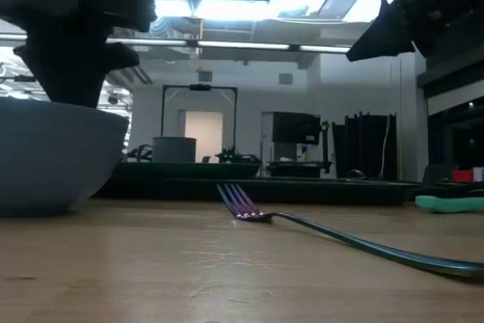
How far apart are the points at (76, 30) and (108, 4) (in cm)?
4.3
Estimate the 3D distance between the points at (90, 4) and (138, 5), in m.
0.042
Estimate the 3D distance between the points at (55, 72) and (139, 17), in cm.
9.3
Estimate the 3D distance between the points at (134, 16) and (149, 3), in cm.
2.8
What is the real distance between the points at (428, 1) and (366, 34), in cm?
10.2
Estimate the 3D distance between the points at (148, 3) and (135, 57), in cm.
8.6
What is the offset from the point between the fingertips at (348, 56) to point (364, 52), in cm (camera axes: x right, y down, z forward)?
1.2, 0.0, -2.1
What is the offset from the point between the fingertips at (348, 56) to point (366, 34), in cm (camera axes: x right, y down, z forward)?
1.3, -2.1, -2.4
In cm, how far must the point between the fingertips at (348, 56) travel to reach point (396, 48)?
5.6
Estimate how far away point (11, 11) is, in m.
0.241
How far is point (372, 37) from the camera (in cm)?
40.9
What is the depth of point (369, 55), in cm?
42.6
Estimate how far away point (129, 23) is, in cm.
33.0
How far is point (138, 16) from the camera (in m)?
0.312
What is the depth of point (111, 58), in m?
0.350
